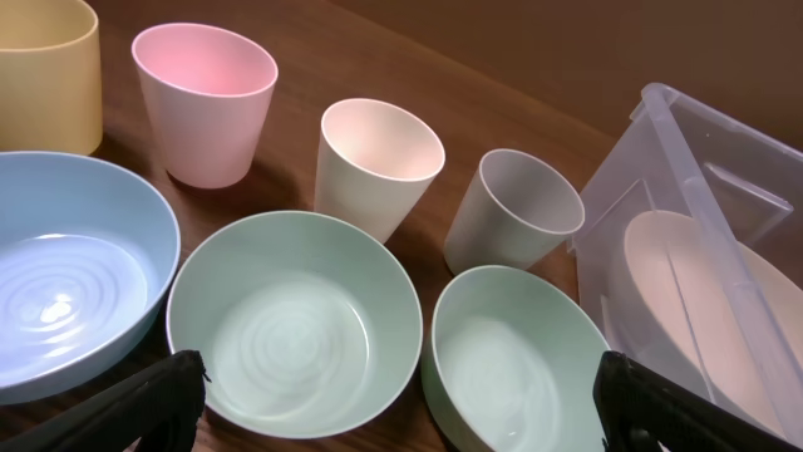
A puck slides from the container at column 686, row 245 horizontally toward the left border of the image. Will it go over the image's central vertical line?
yes
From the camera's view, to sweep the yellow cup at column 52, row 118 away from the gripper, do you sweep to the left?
yes
